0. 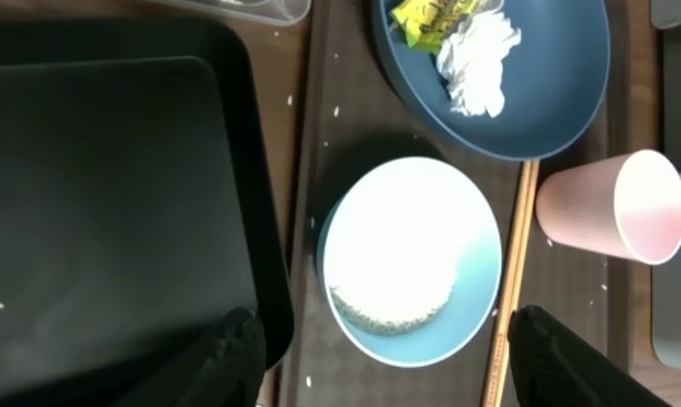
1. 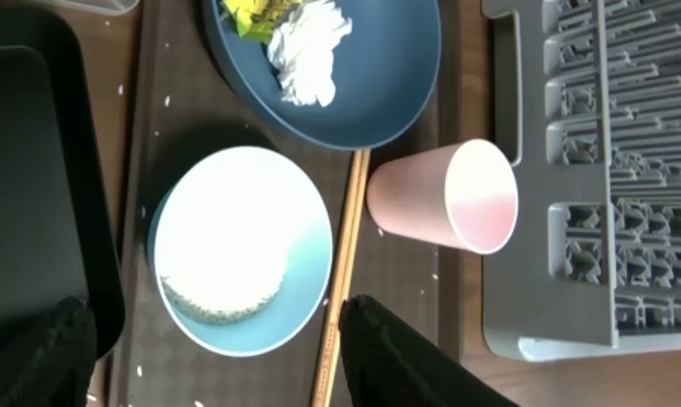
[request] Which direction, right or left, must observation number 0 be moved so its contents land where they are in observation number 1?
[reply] Left.
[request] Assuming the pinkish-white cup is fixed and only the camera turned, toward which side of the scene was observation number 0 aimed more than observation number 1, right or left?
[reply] Left.
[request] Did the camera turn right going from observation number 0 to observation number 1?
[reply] Yes.
